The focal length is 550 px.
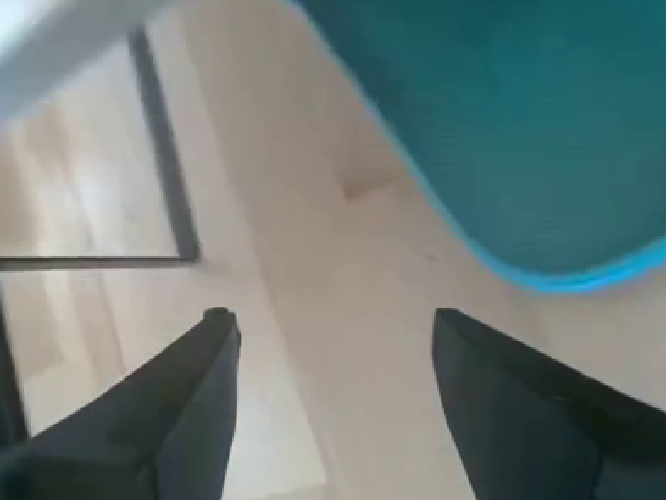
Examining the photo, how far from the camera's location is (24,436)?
0.998ft

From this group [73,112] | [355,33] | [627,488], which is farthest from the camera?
[73,112]

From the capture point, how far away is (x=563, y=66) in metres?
0.175

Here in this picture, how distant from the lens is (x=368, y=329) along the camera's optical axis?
8.09 inches

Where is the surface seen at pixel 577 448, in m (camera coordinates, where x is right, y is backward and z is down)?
(0.028, -0.066, 0.023)

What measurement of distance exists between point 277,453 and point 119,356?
3.96 inches

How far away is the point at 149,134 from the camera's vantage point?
26.3 cm

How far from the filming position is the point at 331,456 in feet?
0.692

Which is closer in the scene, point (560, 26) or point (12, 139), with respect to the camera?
point (560, 26)

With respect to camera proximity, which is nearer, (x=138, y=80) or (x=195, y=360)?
(x=195, y=360)

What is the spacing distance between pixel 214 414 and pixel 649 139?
14.8 centimetres

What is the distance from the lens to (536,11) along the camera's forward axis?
0.179m

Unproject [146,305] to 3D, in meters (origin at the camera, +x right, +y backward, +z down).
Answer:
(-0.090, -0.261, 0.027)

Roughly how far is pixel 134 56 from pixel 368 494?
0.229 m

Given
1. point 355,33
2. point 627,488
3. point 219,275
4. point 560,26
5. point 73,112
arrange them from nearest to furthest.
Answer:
point 627,488
point 560,26
point 355,33
point 219,275
point 73,112

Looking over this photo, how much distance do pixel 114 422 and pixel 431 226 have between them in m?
0.150

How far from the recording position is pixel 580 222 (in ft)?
0.561

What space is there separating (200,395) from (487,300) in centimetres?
13.3

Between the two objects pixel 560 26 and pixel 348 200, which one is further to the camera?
pixel 348 200

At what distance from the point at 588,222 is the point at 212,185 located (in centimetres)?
15.1

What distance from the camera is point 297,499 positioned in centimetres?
21.7

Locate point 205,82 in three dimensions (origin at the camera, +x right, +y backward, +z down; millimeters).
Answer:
(-58, -248, -77)

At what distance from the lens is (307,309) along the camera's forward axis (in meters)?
0.218
